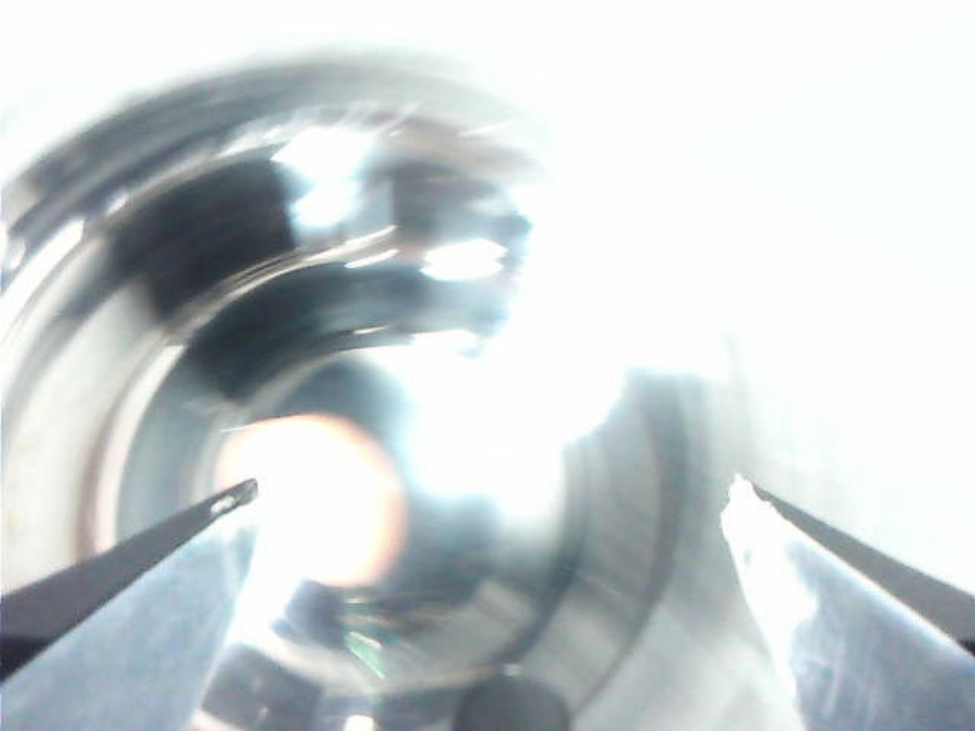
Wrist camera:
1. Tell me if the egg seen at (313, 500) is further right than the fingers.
no
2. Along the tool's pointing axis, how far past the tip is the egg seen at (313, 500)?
around 0.123 meters
